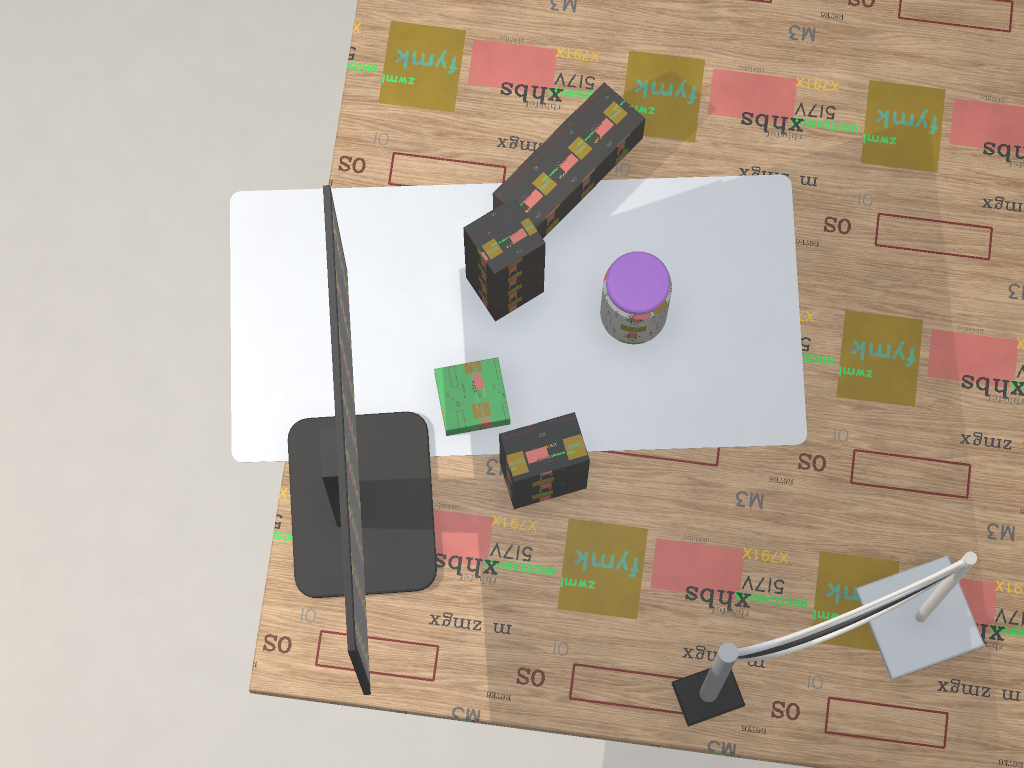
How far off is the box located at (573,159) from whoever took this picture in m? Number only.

3.28

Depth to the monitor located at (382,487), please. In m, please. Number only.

3.24

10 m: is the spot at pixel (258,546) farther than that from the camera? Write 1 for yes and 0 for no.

0

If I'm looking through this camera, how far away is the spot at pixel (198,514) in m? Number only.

3.92

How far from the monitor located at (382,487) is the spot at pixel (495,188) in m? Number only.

0.40

